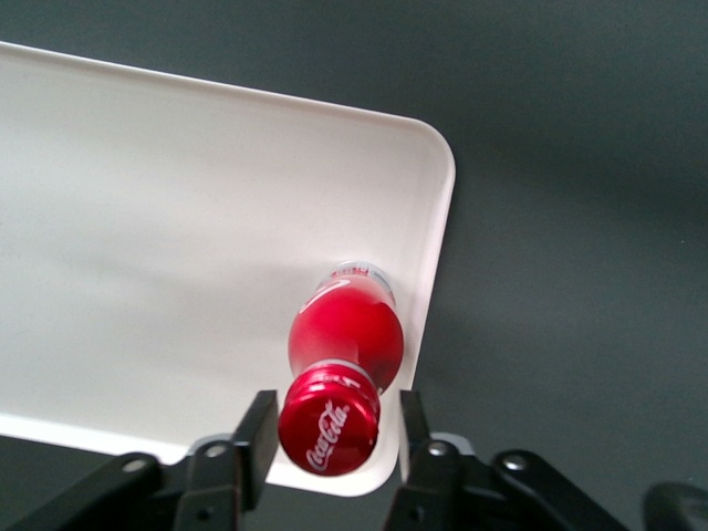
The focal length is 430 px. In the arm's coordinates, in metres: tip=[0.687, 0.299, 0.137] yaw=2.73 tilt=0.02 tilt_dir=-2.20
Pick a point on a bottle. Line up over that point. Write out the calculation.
Bottle: pixel (345, 343)
Spot straight below the gripper: (332, 412)
Offset right in the picture: about 0.005 m
Offset up in the picture: about 0.021 m
Picture right, in the arm's axes = (cos(yaw), sin(yaw)) = (cos(2.73), sin(2.73)) = (-0.916, 0.400)
Picture up, in the arm's axes = (-sin(yaw), cos(yaw)) = (-0.400, -0.916)
Move = offset right * picture right + offset up * picture up = 0.005 * (-0.916, 0.400) + 0.021 * (-0.400, -0.916) = (-0.013, -0.017) m
Target = tip + move = (0.687, 0.299) + (-0.013, -0.017) = (0.674, 0.282) m
Length of the move = sqrt((-0.013)^2 + (-0.017)^2) = 0.021 m
Lined up before the move (within 0.02 m)? 0.021 >= 0.02, so no
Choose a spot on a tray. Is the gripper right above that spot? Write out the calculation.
Tray: pixel (178, 210)
Spot straight below the gripper: (332, 412)
Offset right in the picture: about -0.111 m
Offset up in the picture: about 0.078 m
Picture right, in the arm's axes = (cos(yaw), sin(yaw)) = (cos(2.73), sin(2.73)) = (-0.916, 0.400)
Picture up, in the arm's axes = (-sin(yaw), cos(yaw)) = (-0.400, -0.916)
Move = offset right * picture right + offset up * picture up = -0.111 * (-0.916, 0.400) + 0.078 * (-0.400, -0.916) = (0.070, -0.116) m
Target = tip + move = (0.687, 0.299) + (0.070, -0.116) = (0.757, 0.183) m
Length of the move = sqrt(0.070^2 + (-0.116)^2) = 0.135 m
Lined up (within 0.02 m)? 0.135 >= 0.02, so no
